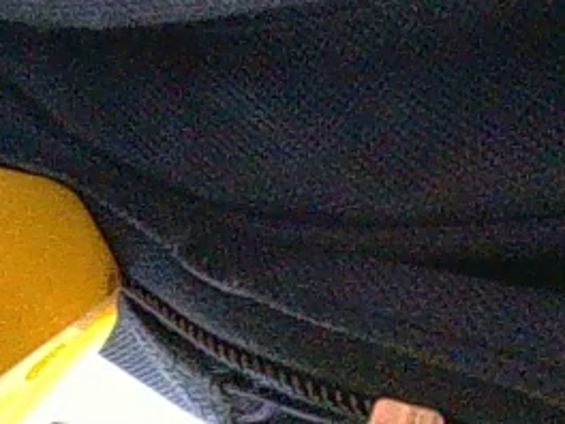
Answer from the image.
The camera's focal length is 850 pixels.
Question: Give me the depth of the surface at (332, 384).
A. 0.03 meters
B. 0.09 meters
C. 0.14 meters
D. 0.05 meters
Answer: B. 0.09 meters

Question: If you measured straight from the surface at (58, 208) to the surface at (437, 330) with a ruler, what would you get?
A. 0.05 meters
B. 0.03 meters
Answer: A. 0.05 meters

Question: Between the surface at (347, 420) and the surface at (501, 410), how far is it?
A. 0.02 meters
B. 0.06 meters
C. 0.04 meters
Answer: A. 0.02 meters

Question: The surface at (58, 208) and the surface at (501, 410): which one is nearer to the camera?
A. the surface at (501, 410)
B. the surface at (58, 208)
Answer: A. the surface at (501, 410)

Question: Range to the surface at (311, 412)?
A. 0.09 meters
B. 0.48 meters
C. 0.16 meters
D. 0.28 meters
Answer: A. 0.09 meters

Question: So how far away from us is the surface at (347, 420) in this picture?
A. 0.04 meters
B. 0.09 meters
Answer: B. 0.09 meters

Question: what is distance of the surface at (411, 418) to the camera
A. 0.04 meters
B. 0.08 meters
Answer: B. 0.08 meters

